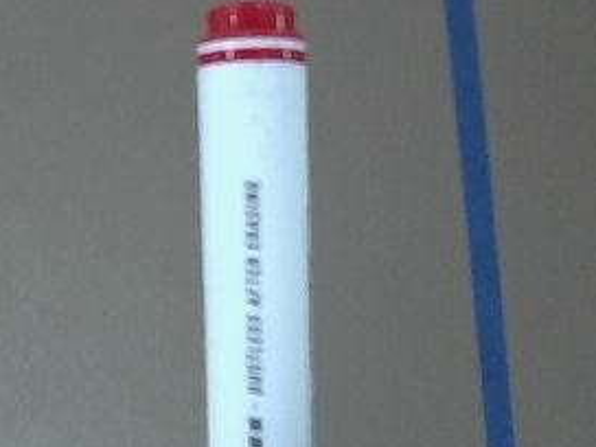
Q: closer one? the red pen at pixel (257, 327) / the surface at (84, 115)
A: the red pen at pixel (257, 327)
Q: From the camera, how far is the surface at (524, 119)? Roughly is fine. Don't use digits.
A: three hundred seventy-three millimetres
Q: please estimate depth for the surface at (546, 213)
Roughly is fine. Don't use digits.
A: three hundred eighty millimetres
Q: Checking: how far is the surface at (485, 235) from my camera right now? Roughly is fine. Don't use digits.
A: three hundred eighty-four millimetres
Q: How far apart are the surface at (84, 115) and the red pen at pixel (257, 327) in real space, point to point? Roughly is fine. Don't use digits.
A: two hundred eighty-seven millimetres
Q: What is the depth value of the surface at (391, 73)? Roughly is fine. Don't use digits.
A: three hundred seventy-five millimetres
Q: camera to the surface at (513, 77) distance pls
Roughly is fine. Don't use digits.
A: three hundred seventy millimetres
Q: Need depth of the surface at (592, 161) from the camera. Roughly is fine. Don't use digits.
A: three hundred seventy-four millimetres
